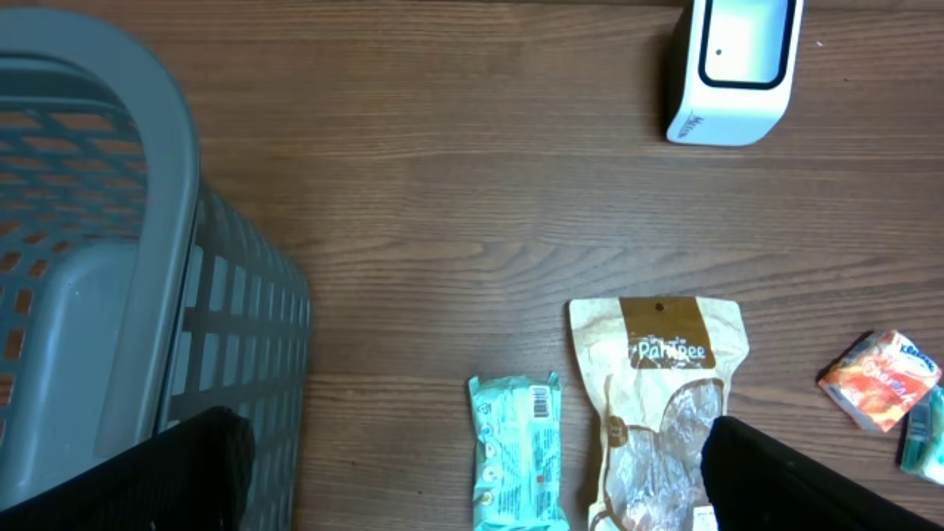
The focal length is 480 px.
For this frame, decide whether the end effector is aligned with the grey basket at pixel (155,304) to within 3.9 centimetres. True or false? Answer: false
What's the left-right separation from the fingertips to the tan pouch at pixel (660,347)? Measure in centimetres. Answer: right by 15.2
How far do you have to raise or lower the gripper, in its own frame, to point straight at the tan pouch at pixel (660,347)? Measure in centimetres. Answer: down by 15.8
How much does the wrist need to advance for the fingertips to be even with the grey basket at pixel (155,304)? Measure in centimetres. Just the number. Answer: 4.2
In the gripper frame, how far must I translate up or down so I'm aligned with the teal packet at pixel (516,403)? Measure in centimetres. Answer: down by 20.2
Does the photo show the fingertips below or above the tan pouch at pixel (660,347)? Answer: below
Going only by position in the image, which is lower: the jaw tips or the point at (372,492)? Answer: the point at (372,492)
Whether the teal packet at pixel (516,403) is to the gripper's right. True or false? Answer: true
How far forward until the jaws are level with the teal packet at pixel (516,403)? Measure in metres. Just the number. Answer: 0.235
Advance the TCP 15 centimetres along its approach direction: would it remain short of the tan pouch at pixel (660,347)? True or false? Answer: true
